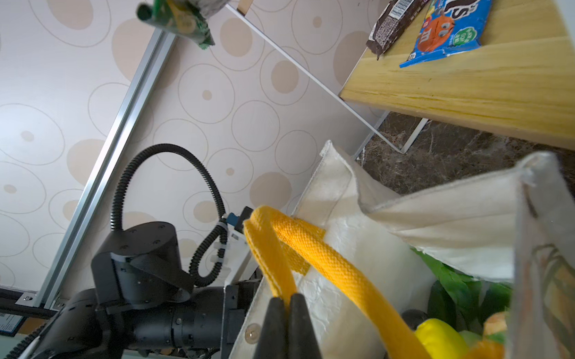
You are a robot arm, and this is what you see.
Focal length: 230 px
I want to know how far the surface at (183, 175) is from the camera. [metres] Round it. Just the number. 0.51
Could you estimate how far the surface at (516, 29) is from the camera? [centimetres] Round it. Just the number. 17
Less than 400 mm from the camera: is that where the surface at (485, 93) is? yep
